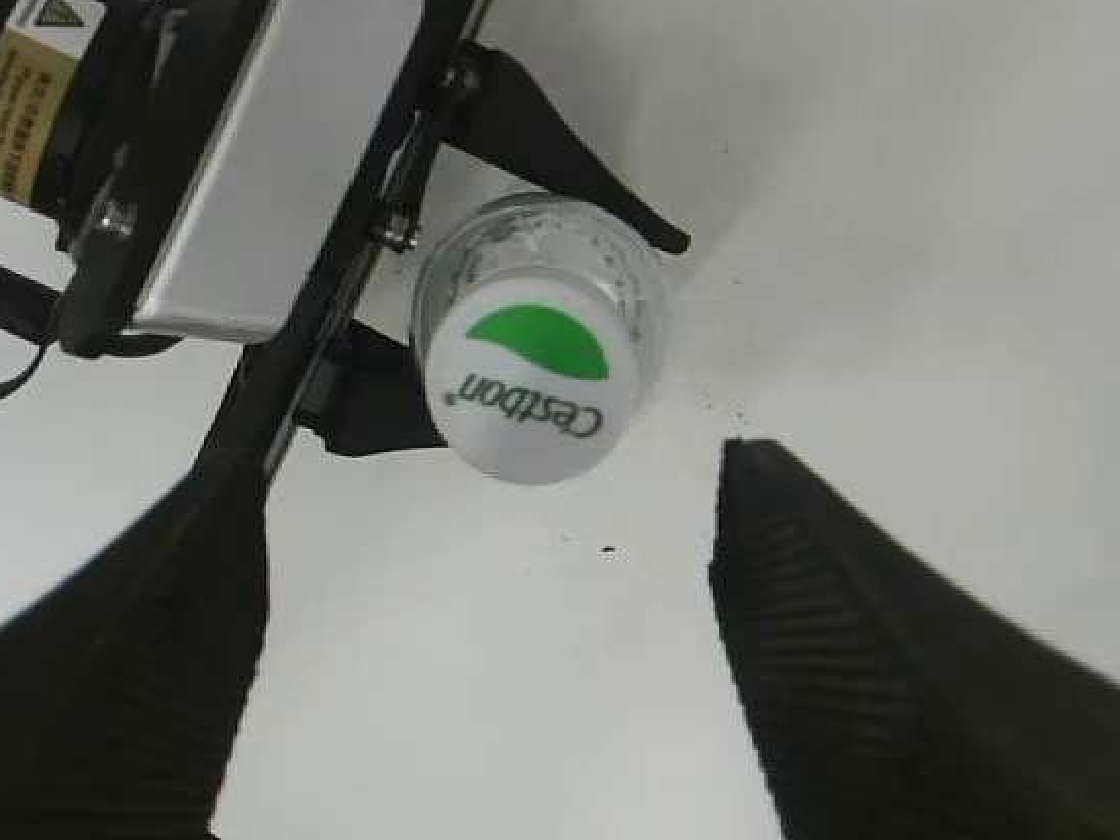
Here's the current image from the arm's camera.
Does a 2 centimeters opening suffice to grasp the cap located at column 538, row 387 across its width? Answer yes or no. No
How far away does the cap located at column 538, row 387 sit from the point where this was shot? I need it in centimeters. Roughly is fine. That's 15 centimeters.
